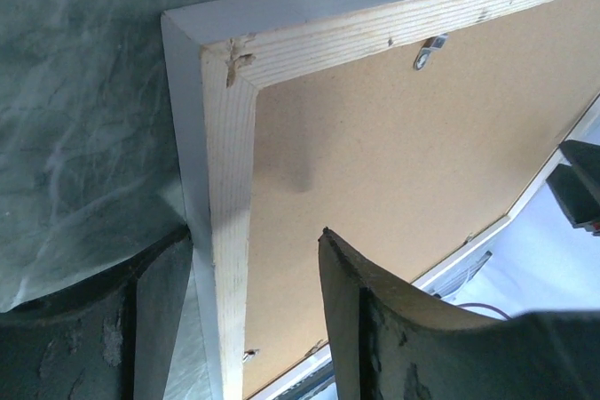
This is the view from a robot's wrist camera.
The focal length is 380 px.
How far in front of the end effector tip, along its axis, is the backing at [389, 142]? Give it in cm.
5.6cm.

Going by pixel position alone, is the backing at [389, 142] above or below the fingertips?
Above.

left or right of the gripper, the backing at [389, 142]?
Right.

